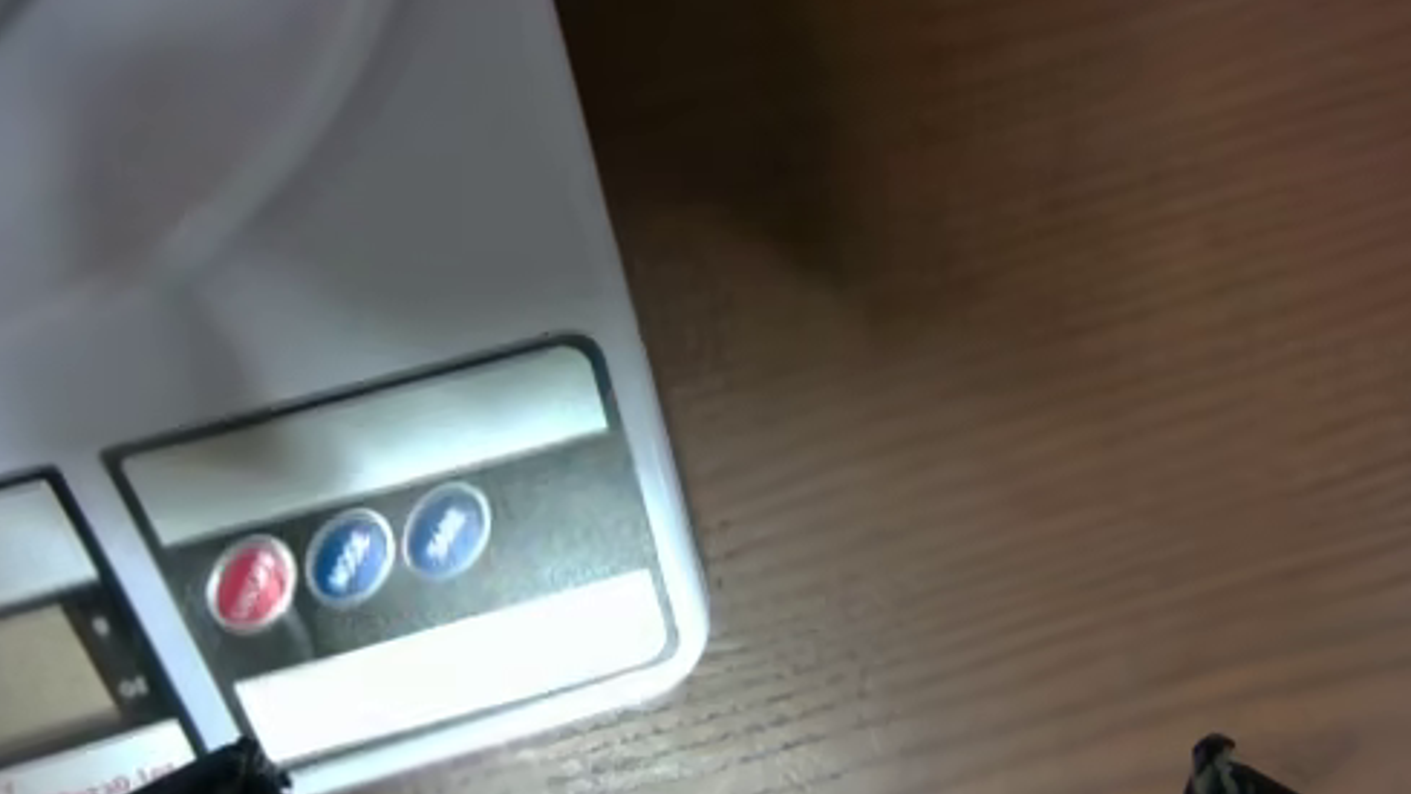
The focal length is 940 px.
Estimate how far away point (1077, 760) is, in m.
0.19
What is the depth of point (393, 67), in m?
0.12
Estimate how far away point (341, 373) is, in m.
0.13
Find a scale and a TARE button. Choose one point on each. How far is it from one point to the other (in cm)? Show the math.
Scale: at (243, 483), depth ≈ 12.9 cm
TARE button: at (350, 547), depth ≈ 13.5 cm
Offset across the image ≈ 1.5 cm
Depth offset = 13.5 - 12.9 = 0.6 cm
Straight-line distance = √(offset across the image² + depth offset²) = √(1.5² + 0.6²) = 1.6 cm
